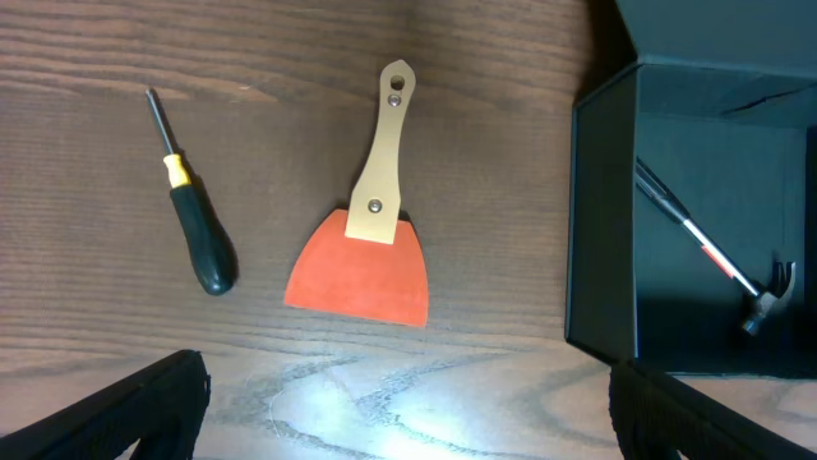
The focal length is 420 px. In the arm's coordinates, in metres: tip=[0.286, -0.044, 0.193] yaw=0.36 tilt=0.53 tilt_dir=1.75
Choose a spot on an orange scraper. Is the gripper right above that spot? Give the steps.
Orange scraper: at (359, 272)
Where the gripper would land: (379, 298)
Gap right in the image ≈ -0.014 m
Gap up in the image ≈ 0.018 m
Image right, in the arm's axes = (cos(yaw), sin(yaw)) = (cos(0.36), sin(0.36)) = (0.936, 0.352)
Image up, in the arm's axes = (-sin(yaw), cos(yaw)) = (-0.352, 0.936)
Move = gap right × image right + gap up × image up = -0.014 × (0.936, 0.352) + 0.018 × (-0.352, 0.936) = (-0.019, 0.012) m
Goal = tip + move = (0.286, -0.044) + (-0.019, 0.012) = (0.267, -0.032) m
Distance to move = √((-0.019)² + 0.012²) = 0.022 m
Lined up (within 0.02 m)? 0.022 ≥ 0.02, so no
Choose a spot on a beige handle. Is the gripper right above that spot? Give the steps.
Beige handle: at (375, 193)
Where the gripper would land: (379, 298)
Gap right in the image ≈ -0.004 m
Gap up in the image ≈ 0.072 m
Image right, in the arm's axes = (cos(yaw), sin(yaw)) = (cos(0.36), sin(0.36)) = (0.936, 0.352)
Image up, in the arm's axes = (-sin(yaw), cos(yaw)) = (-0.352, 0.936)
Move = gap right × image right + gap up × image up = -0.004 × (0.936, 0.352) + 0.072 × (-0.352, 0.936) = (-0.029, 0.066) m
Goal = tip + move = (0.286, -0.044) + (-0.029, 0.066) = (0.257, 0.022) m
Distance to move = √((-0.029)² + 0.066²) = 0.072 m
Lined up (within 0.02 m)? 0.072 ≥ 0.02, so no
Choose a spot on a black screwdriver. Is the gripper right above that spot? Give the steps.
Black screwdriver: at (208, 247)
Where the gripper would land: (379, 298)
Gap right in the image ≈ -0.112 m
Gap up in the image ≈ 0.034 m
Image right, in the arm's axes = (cos(yaw), sin(yaw)) = (cos(0.36), sin(0.36)) = (0.936, 0.352)
Image up, in the arm's axes = (-sin(yaw), cos(yaw)) = (-0.352, 0.936)
Move = gap right × image right + gap up × image up = -0.112 × (0.936, 0.352) + 0.034 × (-0.352, 0.936) = (-0.117, -0.008) m
Goal = tip + move = (0.286, -0.044) + (-0.117, -0.008) = (0.169, -0.052) m
Distance to move = √((-0.117)² + (-0.008)²) = 0.117 m
Lined up (within 0.02 m)? 0.117 ≥ 0.02, so no
